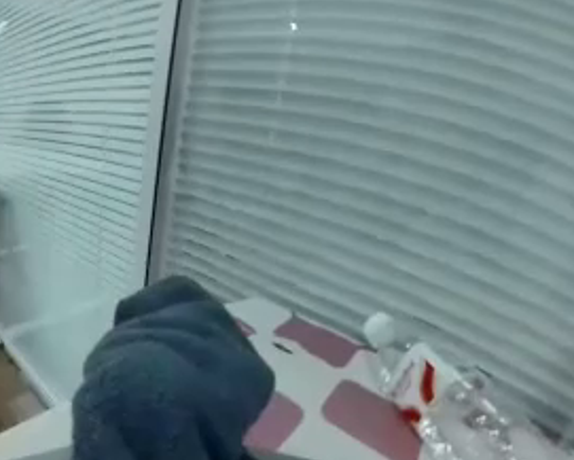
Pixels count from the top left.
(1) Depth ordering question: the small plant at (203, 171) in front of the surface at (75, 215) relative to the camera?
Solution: No small plant visible.
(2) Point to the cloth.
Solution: (162, 425)
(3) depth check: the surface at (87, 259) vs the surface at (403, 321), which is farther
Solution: The surface at (87, 259).
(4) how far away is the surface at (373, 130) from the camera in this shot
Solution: 0.364 m.
